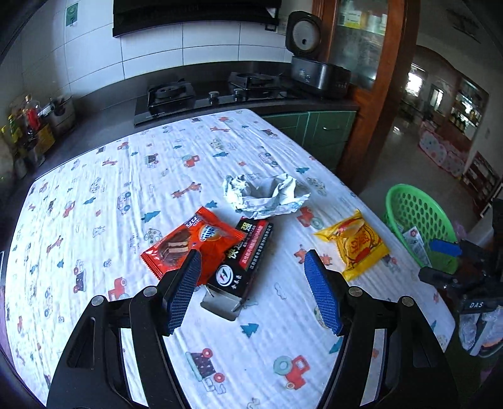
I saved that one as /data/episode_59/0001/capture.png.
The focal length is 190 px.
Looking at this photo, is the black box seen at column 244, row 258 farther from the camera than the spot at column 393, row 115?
no
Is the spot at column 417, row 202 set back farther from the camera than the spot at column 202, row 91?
no
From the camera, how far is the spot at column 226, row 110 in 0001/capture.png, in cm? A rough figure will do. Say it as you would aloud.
sixty centimetres
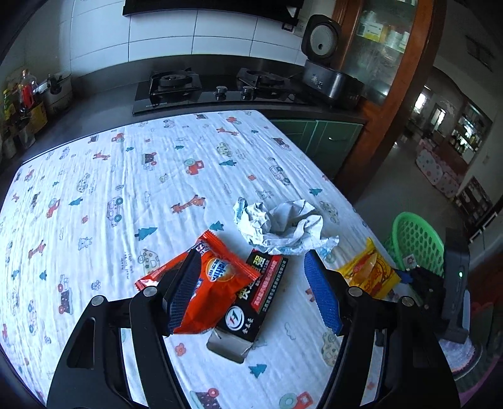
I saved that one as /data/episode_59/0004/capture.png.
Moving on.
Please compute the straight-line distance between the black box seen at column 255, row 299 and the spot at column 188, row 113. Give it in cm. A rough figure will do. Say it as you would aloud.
fifty-one centimetres
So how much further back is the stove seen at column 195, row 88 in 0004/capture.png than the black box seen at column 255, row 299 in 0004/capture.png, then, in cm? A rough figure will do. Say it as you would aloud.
forty-five centimetres
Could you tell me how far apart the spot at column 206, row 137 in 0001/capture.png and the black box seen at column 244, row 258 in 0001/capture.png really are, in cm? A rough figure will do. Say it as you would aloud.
thirty-two centimetres
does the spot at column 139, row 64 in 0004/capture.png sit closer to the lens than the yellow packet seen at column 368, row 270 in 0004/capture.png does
no
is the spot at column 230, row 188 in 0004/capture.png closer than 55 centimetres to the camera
yes
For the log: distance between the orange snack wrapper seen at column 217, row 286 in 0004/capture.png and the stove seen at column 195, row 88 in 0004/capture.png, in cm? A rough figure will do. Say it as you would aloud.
seventy-two centimetres
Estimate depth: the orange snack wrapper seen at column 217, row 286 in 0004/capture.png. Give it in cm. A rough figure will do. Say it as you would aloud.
sixteen centimetres
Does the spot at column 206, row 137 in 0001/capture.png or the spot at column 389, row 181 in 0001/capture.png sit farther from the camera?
the spot at column 389, row 181 in 0001/capture.png
